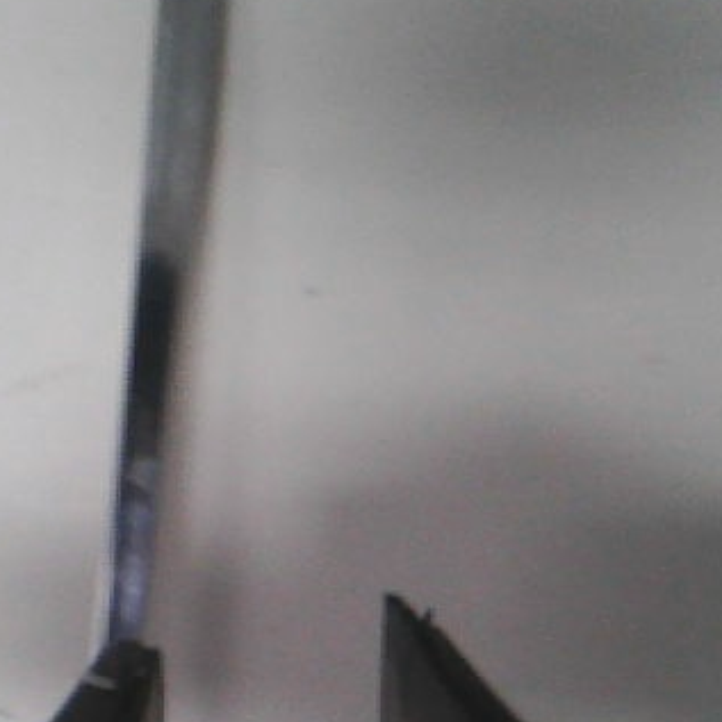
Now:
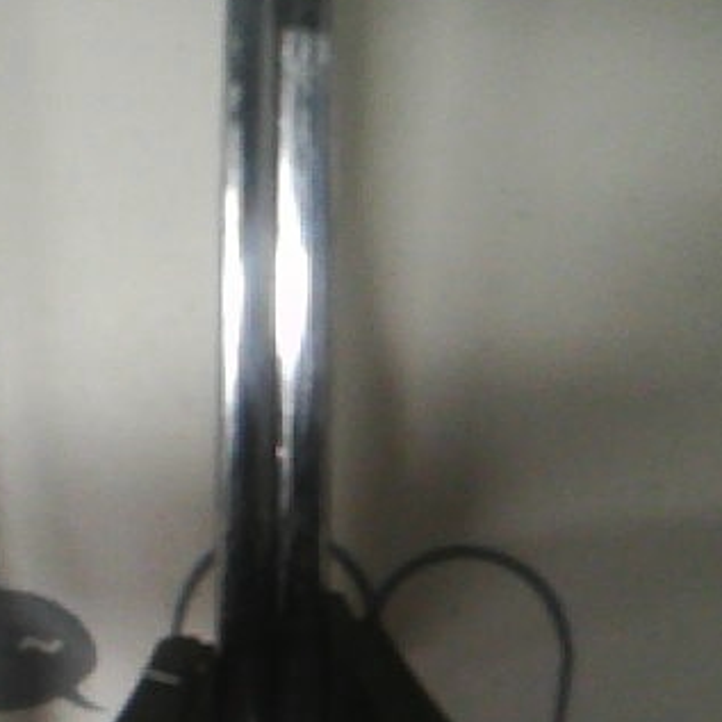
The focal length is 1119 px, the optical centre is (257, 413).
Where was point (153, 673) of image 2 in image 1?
on the gripper
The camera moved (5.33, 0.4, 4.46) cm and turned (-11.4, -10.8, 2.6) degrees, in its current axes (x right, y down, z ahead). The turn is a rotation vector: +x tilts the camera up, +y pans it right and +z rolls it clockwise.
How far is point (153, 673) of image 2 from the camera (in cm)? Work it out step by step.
In image 1: it moves with the camera, so can't triangulate
Depth ~ 10.3 cm
